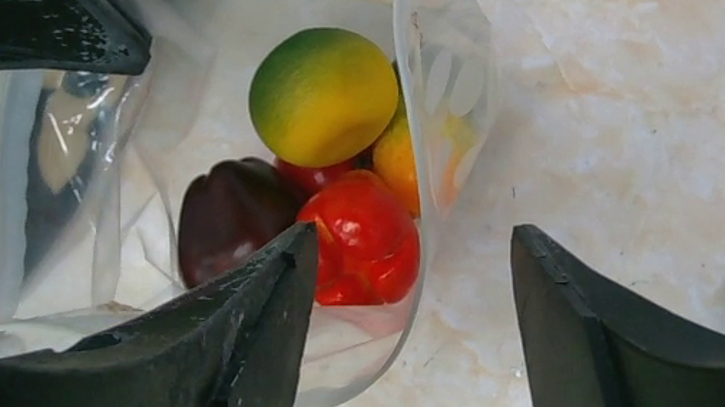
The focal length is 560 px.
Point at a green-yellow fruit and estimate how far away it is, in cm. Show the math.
Pixel: (323, 96)
Edges: (270, 148), (374, 44)
Size in pixels = √((374 - 270)² + (148 - 44)²) = 147 px
Physical size ≈ 7.4 cm
Depth = focal length · physical size / size in pixels = 560 · 7.4 / 147 = 28.2 cm
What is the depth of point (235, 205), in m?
0.279
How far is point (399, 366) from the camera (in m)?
0.374
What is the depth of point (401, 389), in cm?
37.1
